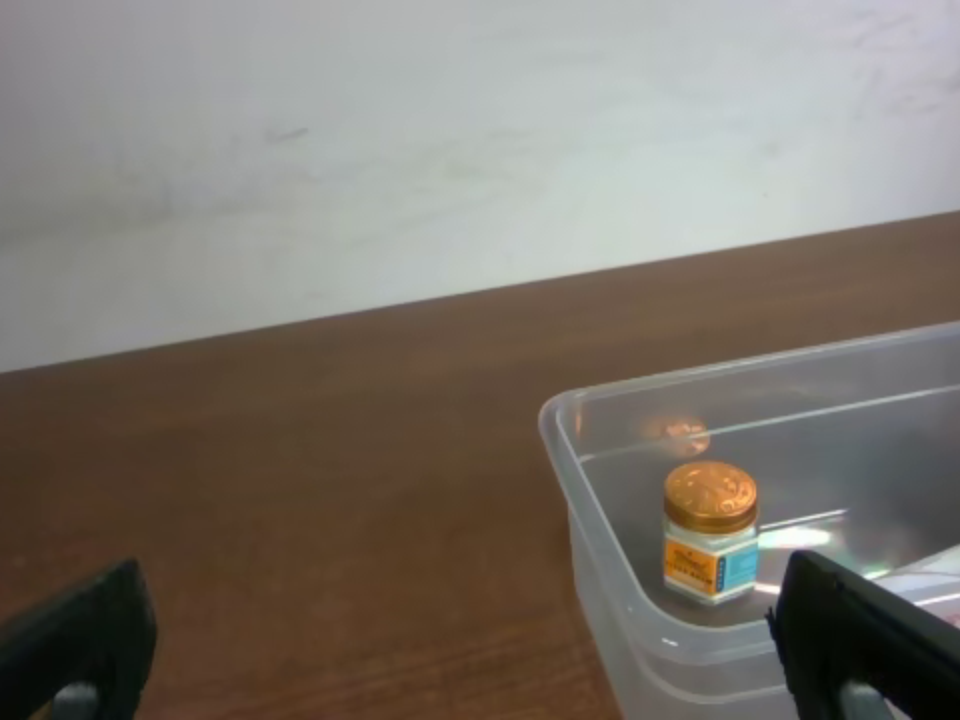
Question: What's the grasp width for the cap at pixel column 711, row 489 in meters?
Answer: 0.037

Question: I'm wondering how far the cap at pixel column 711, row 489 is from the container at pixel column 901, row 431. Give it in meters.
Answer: 0.114

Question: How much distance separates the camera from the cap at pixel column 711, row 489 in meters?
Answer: 0.282

